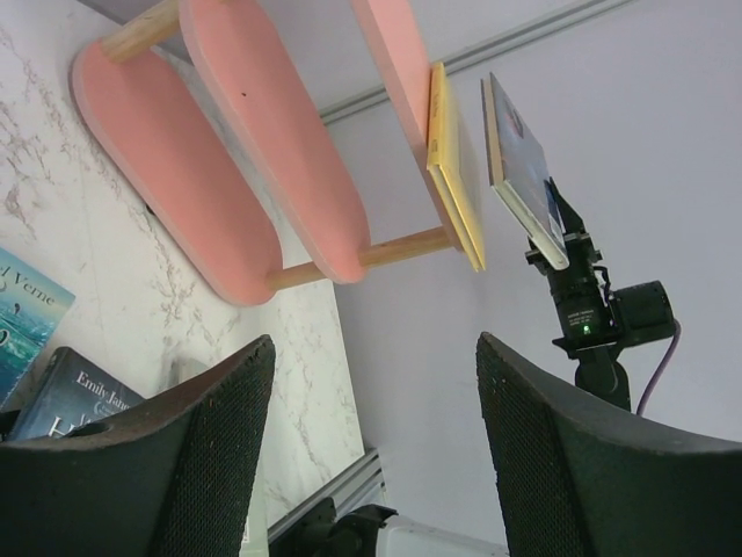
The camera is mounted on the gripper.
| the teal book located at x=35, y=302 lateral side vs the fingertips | left |
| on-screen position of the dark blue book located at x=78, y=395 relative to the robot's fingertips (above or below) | below |
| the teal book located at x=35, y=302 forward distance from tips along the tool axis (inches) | 6.2 |
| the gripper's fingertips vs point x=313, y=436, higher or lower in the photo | higher |
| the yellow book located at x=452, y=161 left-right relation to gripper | right |
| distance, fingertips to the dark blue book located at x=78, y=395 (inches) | 15.0 |
